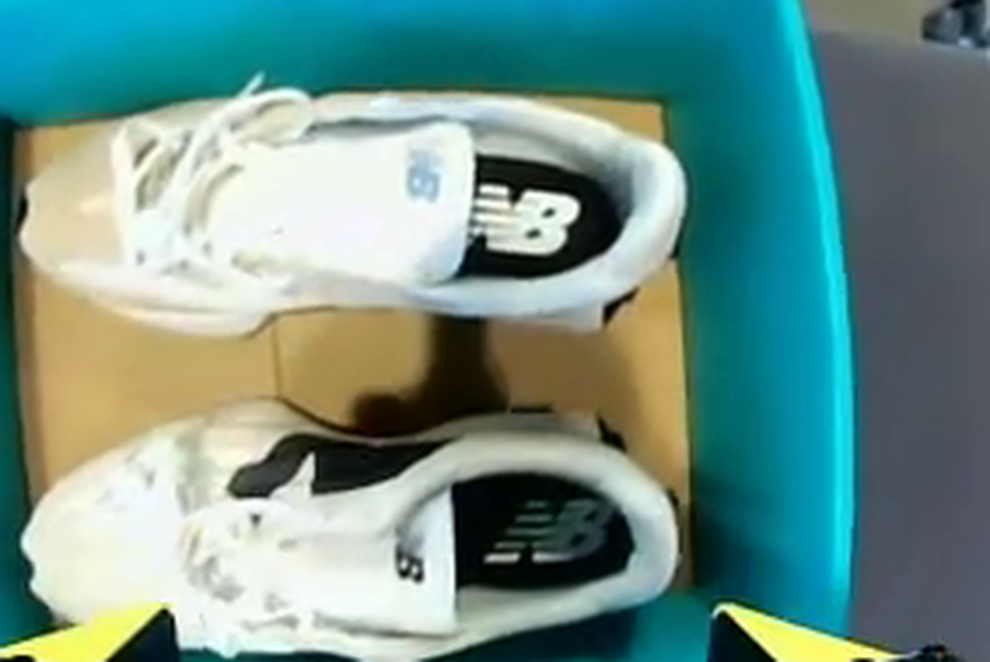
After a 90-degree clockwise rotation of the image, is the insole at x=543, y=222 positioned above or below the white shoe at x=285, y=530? below
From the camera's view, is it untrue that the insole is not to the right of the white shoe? yes
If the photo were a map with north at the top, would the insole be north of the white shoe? yes
